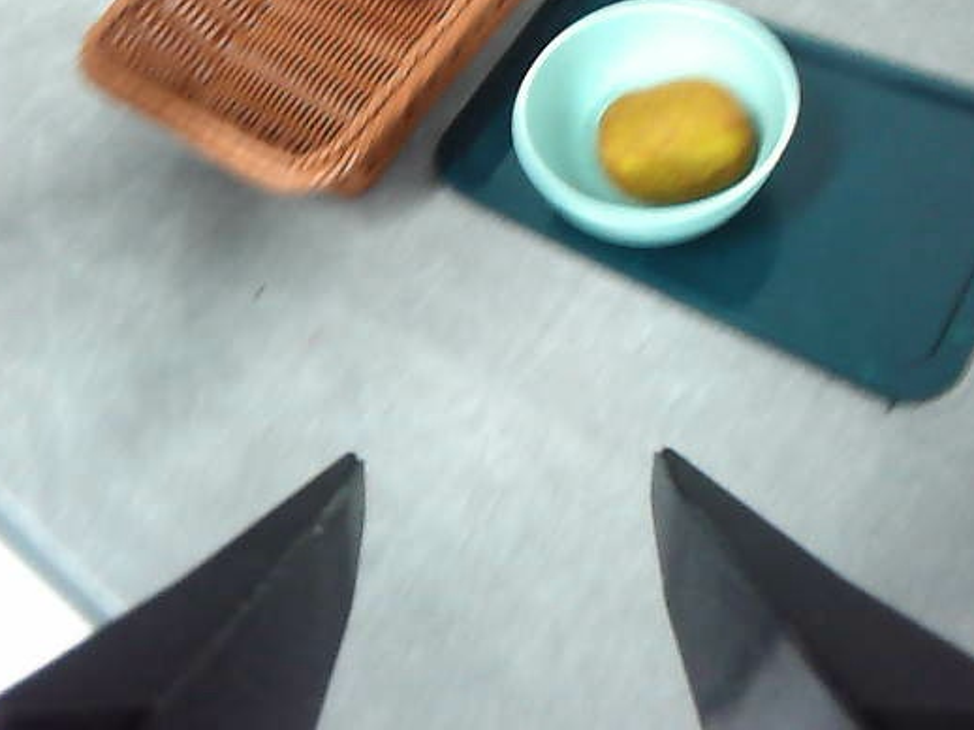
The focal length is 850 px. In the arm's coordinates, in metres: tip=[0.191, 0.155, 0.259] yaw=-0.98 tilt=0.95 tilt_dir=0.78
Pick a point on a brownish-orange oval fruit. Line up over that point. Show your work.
Brownish-orange oval fruit: at (677, 138)
Spot straight below the gripper: (660, 677)
Error right in the picture ≈ 0.032 m
Error up in the picture ≈ 0.208 m
Picture right, in the arm's axes = (cos(yaw), sin(yaw)) = (cos(-0.98), sin(-0.98)) = (0.557, -0.830)
Picture up, in the arm's axes = (-sin(yaw), cos(yaw)) = (0.830, 0.557)
Move = error right * picture right + error up * picture up = 0.032 * (0.557, -0.830) + 0.208 * (0.830, 0.557) = (0.190, 0.089) m
New position = tip + move = (0.191, 0.155) + (0.190, 0.089) = (0.381, 0.244) m
Length of the move = sqrt(0.190^2 + 0.089^2) = 0.210 m
Lined up before the move (within 0.02 m)? 0.210 >= 0.02, so no
